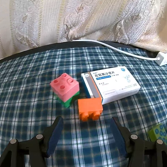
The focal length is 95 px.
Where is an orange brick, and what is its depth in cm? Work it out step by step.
Position in the image: (90, 108)
Edge pixels: (78, 110), (102, 107)
Apparent span = sqrt((102 - 78)**2 + (110 - 107)**2) = 24 px
Physical span ~ 3.1 cm
Depth = focal length * physical span / apparent span = 95 * 3.1 / 24 = 12.3 cm
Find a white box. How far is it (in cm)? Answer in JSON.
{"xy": [112, 84], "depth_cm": 15.7}
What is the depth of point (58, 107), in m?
0.151
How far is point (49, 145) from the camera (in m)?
0.069
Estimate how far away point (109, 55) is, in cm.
24.4
